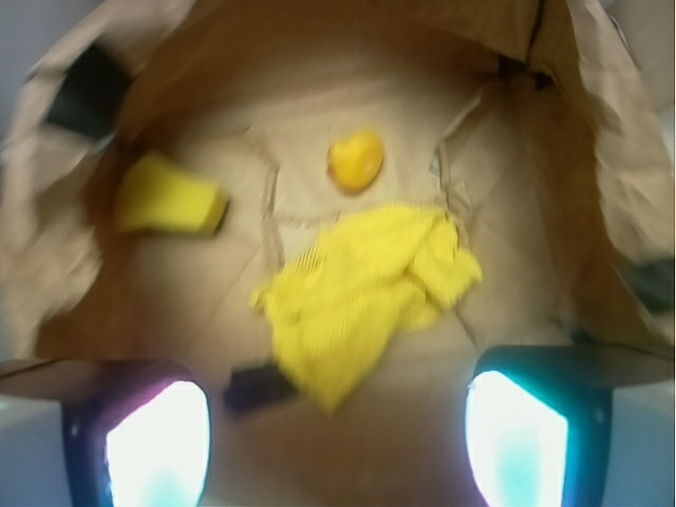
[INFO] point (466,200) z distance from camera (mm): 193
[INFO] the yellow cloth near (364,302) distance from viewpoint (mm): 169
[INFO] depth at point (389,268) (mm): 169
